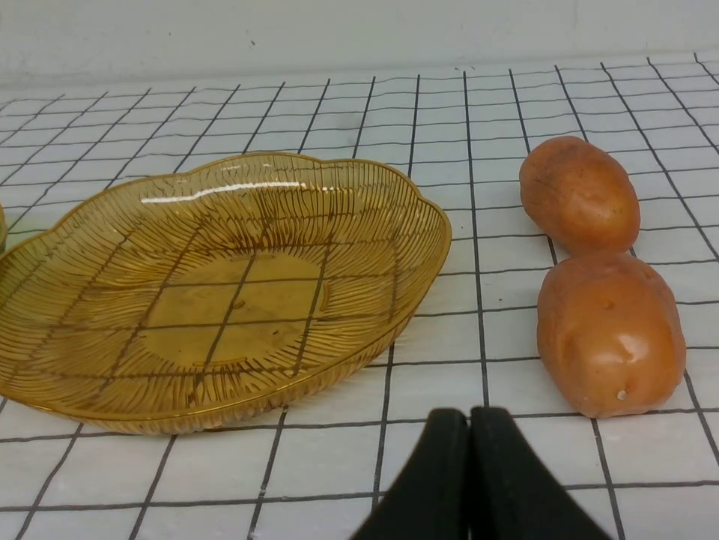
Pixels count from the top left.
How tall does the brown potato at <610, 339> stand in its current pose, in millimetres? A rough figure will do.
60 mm.
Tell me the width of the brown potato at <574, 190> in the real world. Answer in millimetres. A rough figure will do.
58 mm.
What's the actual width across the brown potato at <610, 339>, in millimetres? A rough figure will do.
63 mm.
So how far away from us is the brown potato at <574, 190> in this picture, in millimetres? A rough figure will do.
389 mm.
